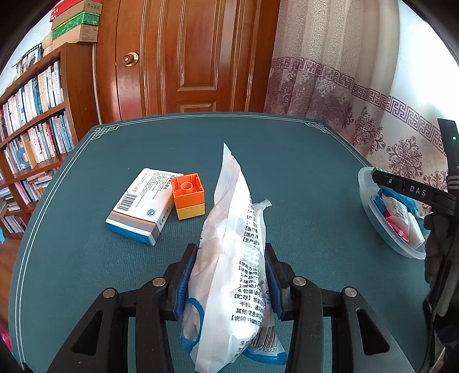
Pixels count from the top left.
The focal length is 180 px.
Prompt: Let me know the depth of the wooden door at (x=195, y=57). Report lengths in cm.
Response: Roughly 57.8 cm

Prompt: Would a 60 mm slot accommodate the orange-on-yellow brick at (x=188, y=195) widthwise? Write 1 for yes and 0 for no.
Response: 1

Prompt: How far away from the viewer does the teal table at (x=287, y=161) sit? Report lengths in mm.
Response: Roughly 314 mm

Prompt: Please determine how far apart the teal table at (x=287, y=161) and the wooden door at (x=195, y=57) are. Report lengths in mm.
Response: Roughly 673 mm

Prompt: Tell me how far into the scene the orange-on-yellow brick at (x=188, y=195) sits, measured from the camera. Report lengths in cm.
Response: Roughly 17.4 cm

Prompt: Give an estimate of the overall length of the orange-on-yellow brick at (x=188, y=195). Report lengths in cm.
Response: Roughly 4.9 cm

